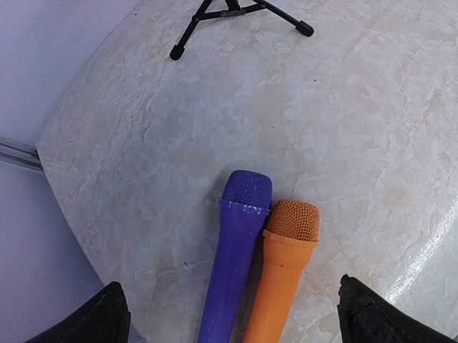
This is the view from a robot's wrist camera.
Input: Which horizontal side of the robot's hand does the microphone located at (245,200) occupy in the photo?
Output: right
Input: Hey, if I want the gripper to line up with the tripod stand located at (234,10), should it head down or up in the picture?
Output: up
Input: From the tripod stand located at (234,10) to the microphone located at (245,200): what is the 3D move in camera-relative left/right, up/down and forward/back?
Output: 0.7 centimeters to the right; 24.0 centimeters down; 8.3 centimeters back
